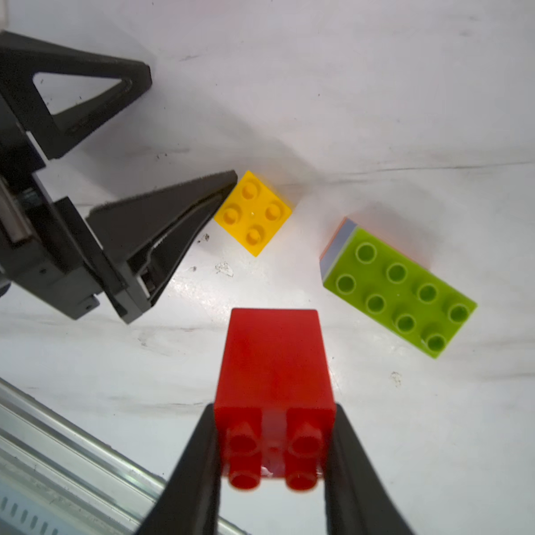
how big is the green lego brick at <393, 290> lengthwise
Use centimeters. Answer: 6.5 cm
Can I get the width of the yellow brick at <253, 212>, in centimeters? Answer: 3.0 cm
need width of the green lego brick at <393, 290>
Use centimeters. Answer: 3.1 cm
